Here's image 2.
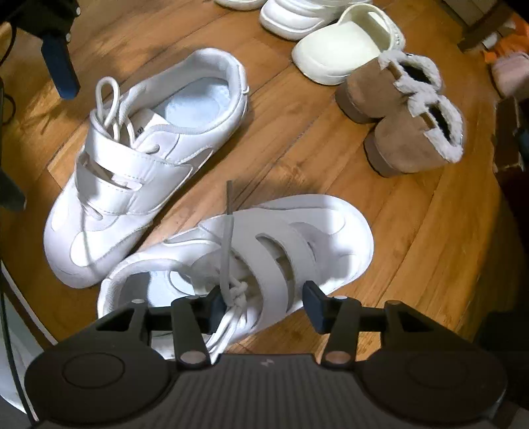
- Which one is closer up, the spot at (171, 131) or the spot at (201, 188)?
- Of the two, the spot at (171, 131) and the spot at (201, 188), the one nearest the camera is the spot at (171, 131).
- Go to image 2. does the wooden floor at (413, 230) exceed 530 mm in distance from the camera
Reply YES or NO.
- NO
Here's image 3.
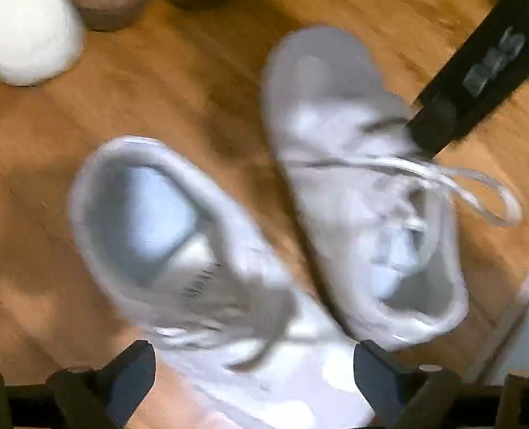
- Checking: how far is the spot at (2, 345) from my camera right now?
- The distance from the camera to the spot at (2, 345) is 251 mm.
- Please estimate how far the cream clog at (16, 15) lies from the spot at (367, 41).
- The Euclidean distance from the cream clog at (16, 15) to the spot at (367, 41) measures 313 mm.
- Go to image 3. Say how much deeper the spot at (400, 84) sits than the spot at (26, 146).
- Along the depth axis, the spot at (400, 84) lies beyond the spot at (26, 146) by 89 mm.
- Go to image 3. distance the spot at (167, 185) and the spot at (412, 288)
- The actual distance between the spot at (167, 185) and the spot at (412, 288) is close to 182 mm.
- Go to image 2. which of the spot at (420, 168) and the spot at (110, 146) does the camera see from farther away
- Given the spot at (420, 168) and the spot at (110, 146), the farther one from the lens is the spot at (420, 168).
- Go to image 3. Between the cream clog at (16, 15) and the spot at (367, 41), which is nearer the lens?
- In the depth comparison of the spot at (367, 41) and the cream clog at (16, 15), the closer one is the cream clog at (16, 15).
